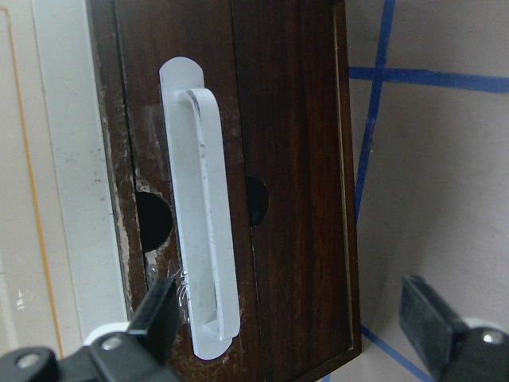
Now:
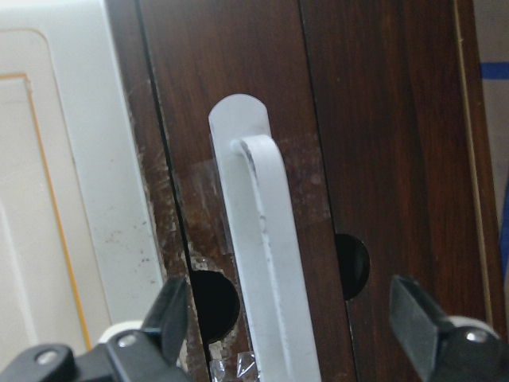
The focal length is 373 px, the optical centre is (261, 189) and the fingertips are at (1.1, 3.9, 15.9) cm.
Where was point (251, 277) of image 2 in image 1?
[184, 199]
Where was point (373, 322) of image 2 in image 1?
[269, 246]
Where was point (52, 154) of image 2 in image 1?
[24, 81]
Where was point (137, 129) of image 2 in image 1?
[102, 70]
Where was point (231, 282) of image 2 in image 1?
[167, 203]
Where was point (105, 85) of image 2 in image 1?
[76, 31]
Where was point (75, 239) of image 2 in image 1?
[38, 156]
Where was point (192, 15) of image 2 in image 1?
out of view
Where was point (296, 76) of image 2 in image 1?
[225, 52]
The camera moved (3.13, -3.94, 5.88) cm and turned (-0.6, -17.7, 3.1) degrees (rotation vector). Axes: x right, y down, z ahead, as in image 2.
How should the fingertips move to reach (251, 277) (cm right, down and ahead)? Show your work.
In image 1: (184, 199)
Lens distortion: small
With the camera's turn undone = (184, 199) rotated by (0.6, 17.7, -3.1) degrees = (301, 196)
Parallax in y = 196 - 277 = -81 px
Pixels from centre = 196 - 189 = 7 px
Depth = (focal length * move down - pixels from centre * move ahead) / parallax = (373 * (-3.94) - 7 * 5.88) / (-81) = (-1469.62 - 41.16) / (-81) = -1510.78 / (-81) = 18.7 cm
Right of the camera = (x - centre x) * depth / focal length = (251 - 261) * 18.7 / 373 = -0.5 cm
Down from the camera = (y - centre y) * depth / focal length = (277 - 189) * 18.7 / 373 = 4.4 cm
Offset = (right, down, depth) - fingertips = (-0.5, 4.4, 18.7) - (1.1, 3.9, 15.9) = (-1.6, 0.5, 2.8) cm
Would the fingertips close on that exact spot? no
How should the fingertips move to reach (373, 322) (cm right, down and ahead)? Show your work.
In image 1: (269, 246)
Lens distortion: small
With the camera's turn undone = (269, 246) rotated by (0.6, 17.7, -3.1) degrees = (392, 241)
Parallax in y = 241 - 322 = -81 px
Pixels from centre = 241 - 189 = 52 px
Depth = (focal length * move down - pixels from centre * move ahead) / parallax = (373 * (-3.94) - 52 * 5.88) / (-81) = (-1469.62 - 305.76) / (-81) = -1775.38 / (-81) = 21.9 cm
Right of the camera = (x - centre x) * depth / focal length = (373 - 261) * 21.9 / 373 = 6.6 cm
Down from the camera = (y - centre y) * depth / focal length = (322 - 189) * 21.9 / 373 = 7.8 cm
Offset = (right, down, depth) - fingertips = (6.6, 7.8, 21.9) - (1.1, 3.9, 15.9) = (5.5, 3.9, 6.0) cm
Would the fingertips close on that exact spot? no
